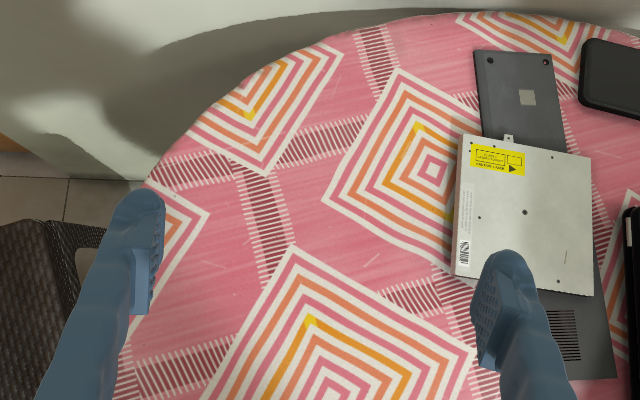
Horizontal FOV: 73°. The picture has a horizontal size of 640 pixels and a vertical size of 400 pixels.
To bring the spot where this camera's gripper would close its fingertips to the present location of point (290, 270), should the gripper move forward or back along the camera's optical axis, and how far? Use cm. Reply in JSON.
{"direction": "forward", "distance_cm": 18.9}

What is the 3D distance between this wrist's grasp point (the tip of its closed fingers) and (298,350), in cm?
20.2

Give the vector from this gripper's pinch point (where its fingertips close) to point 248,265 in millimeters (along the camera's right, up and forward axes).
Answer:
(-61, -33, 187)

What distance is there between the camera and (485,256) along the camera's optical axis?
0.367 meters

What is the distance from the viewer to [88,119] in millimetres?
737

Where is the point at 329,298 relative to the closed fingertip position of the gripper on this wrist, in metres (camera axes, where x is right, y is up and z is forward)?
(0.006, -0.060, 0.187)

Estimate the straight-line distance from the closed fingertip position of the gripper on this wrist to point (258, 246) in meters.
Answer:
0.199

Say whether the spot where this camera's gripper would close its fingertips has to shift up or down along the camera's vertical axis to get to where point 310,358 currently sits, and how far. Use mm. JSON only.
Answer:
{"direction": "down", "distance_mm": 106}

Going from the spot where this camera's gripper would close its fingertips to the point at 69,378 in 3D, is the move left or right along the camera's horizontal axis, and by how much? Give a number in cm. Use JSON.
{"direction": "left", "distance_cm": 5.1}

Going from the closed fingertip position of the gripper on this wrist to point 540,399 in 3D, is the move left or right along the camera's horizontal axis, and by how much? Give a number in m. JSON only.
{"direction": "right", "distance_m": 0.051}

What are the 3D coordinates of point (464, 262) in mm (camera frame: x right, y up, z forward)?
(121, -52, 363)

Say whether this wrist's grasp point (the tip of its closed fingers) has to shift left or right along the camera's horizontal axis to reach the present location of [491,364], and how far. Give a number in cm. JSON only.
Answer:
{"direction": "right", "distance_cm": 5.6}

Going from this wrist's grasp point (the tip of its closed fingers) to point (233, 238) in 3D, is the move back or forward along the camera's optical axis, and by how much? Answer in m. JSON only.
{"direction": "forward", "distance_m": 0.191}

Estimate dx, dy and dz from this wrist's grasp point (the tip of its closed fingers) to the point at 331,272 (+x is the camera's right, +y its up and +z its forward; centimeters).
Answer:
(0.8, -4.0, 19.2)

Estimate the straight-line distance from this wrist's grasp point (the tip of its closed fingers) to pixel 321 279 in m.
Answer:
0.195

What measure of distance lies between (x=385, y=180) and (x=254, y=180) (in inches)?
4.60

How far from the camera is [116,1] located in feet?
1.473

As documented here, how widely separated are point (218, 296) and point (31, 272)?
0.408 metres

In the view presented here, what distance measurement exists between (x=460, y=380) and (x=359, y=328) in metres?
0.093

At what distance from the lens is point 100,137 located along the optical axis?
816 millimetres
